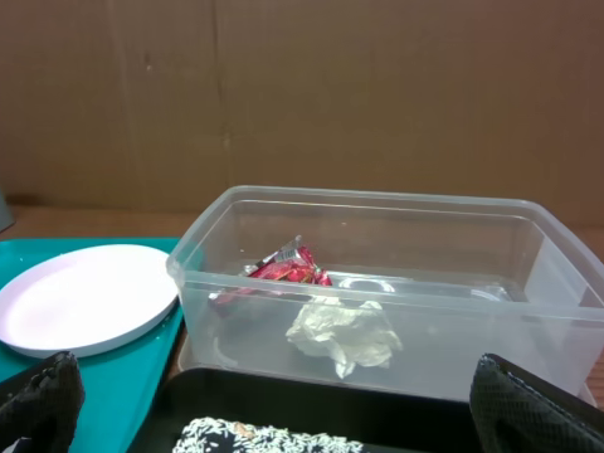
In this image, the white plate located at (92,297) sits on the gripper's left.
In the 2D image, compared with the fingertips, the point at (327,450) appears lower.
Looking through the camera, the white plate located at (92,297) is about 432 millimetres away.
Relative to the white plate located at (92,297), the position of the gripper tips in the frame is lower.
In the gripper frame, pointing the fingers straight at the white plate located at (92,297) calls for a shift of 195 millimetres left and 178 millimetres down.
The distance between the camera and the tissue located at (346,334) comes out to 296 millimetres.
